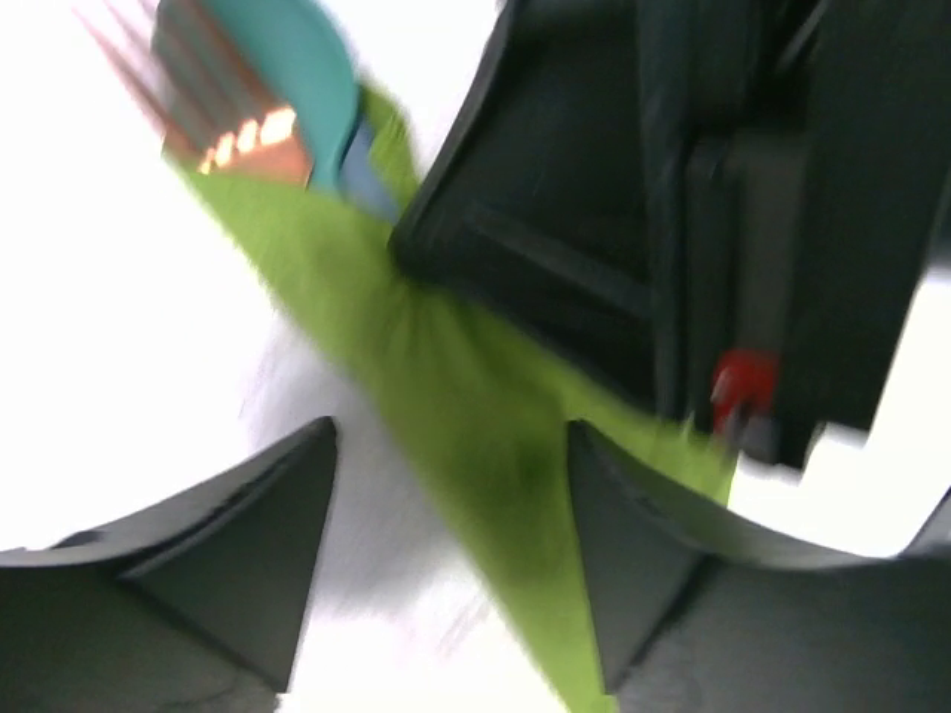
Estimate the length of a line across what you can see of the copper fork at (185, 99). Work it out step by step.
True size ≈ 2.6 cm
Edge pixels: (156, 125), (239, 53)
Apparent size = √((239 - 156)² + (125 - 53)²) = 110 px
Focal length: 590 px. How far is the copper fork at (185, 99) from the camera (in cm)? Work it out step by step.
Distance from the camera = focal length × true size / apparent size = 590 × 2.6 / 110 = 13.9 cm
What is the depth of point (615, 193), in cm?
8.6
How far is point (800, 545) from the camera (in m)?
0.071
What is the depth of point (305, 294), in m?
0.147
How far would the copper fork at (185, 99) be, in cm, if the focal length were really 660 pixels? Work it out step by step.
Distance from the camera = focal length × true size / apparent size = 660 × 2.6 / 110 = 15.6 cm
